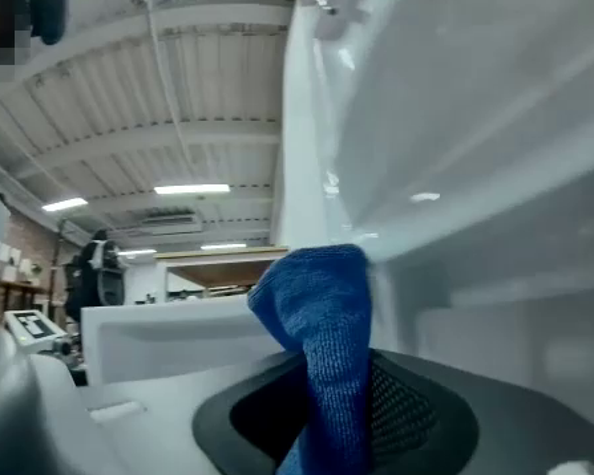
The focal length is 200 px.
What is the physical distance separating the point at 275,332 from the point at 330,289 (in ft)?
0.133

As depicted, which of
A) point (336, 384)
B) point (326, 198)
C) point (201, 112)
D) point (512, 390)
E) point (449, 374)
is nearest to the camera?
point (512, 390)

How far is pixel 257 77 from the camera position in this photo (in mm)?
2087

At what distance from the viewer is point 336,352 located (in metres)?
0.081

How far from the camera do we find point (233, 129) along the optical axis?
2.644 m

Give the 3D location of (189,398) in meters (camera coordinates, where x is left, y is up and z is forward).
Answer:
(0.039, -0.051, 0.054)

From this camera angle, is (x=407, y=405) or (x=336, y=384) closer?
(x=407, y=405)

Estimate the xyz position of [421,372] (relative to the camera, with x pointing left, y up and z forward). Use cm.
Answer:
(-4.7, -5.3, 5.8)

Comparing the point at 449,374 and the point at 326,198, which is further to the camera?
the point at 326,198

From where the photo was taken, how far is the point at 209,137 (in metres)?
2.594

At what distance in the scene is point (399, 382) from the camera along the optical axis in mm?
57

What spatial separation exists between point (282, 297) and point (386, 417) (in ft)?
0.247

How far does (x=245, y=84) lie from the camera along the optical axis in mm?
2158

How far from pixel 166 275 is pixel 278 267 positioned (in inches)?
51.96

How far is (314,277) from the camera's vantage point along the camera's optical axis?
10.1 centimetres

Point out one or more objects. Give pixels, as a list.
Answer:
- white cabinet wall (557, 319)

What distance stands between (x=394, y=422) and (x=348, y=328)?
45mm

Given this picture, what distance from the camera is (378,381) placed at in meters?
0.070
